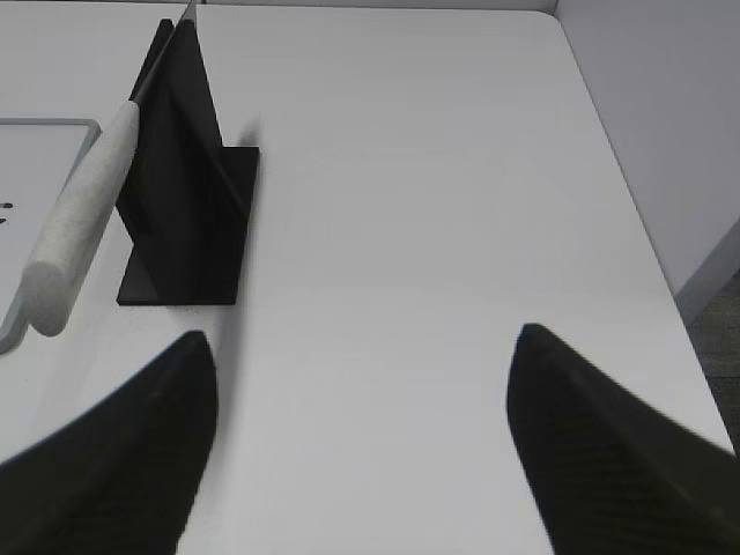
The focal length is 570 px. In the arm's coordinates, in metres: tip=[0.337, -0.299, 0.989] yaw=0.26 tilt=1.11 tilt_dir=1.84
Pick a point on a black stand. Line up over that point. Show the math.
Black stand: at (183, 205)
Spot straight below the gripper: below the image
Error right in the image ≈ -0.113 m
Error up in the image ≈ 0.195 m
Image right, in the arm's axes = (cos(yaw), sin(yaw)) = (cos(0.26), sin(0.26)) = (0.966, 0.257)
Image up, in the arm's axes = (-sin(yaw), cos(yaw)) = (-0.257, 0.966)
Move = error right · image right + error up · image up = -0.113 · (0.966, 0.257) + 0.195 · (-0.257, 0.966) = (-0.159, 0.159) m
Target = tip + move = (0.337, -0.299) + (-0.159, 0.159) = (0.178, -0.140) m
Distance to move = √((-0.159)² + 0.159²) = 0.225 m
Lined up already (within 0.02 m)? 0.225 ≥ 0.02, so no
